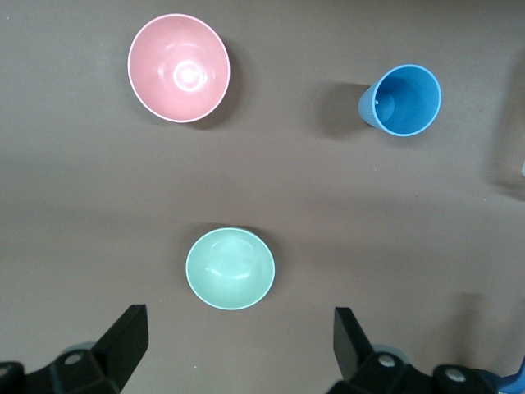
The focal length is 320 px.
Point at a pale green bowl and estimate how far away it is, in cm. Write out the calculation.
Pixel: (230, 268)
Endpoints: (185, 268), (275, 268)
Size in the image = 275 - 185 = 90 px
True size: about 13.9 cm
Distance from the camera = focal length * true size / size in the image = 320 * 13.9 / 90 = 49.4 cm
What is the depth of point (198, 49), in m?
0.444
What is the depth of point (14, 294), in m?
0.548
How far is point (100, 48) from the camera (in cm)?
46.0
